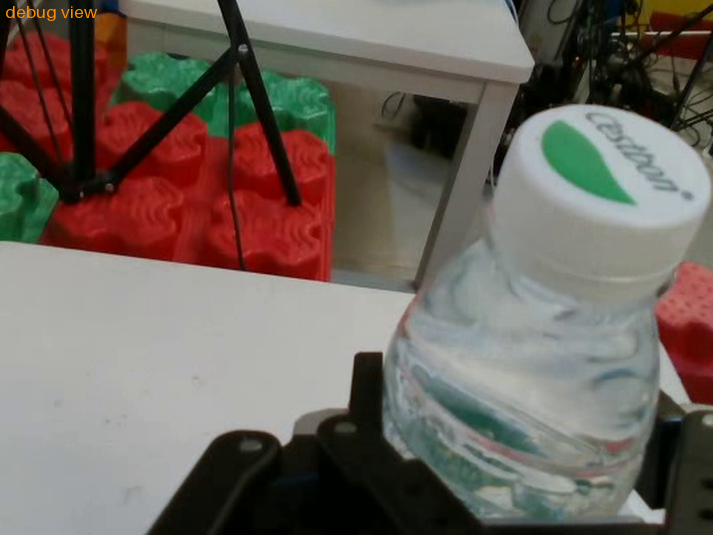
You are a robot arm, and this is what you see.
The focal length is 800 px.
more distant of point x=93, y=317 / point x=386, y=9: point x=386, y=9
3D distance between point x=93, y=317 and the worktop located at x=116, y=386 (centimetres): 7.3
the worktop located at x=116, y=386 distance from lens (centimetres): 56.7
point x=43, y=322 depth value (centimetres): 60.0
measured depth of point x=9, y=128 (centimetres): 66.0
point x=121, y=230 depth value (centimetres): 79.1
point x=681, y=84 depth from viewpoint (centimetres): 259.0
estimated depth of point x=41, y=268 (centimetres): 64.4
